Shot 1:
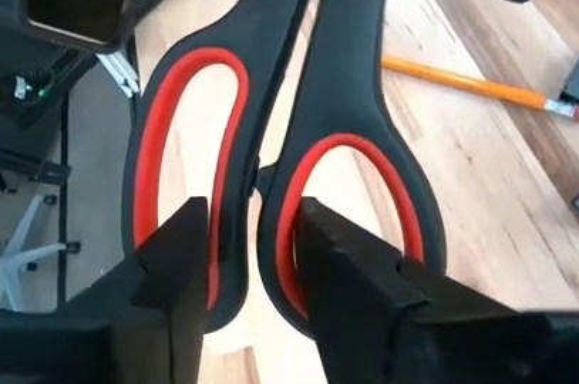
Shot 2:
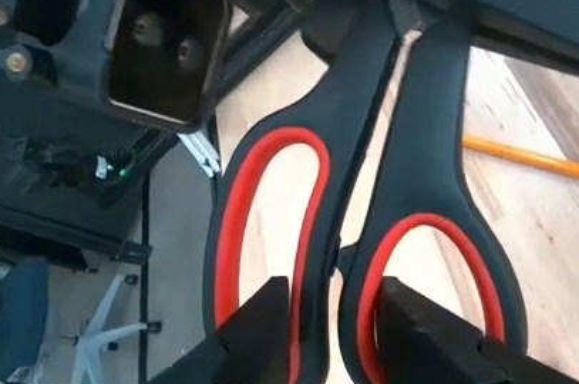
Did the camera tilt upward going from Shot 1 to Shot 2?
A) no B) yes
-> B
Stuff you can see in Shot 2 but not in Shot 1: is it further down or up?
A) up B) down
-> A
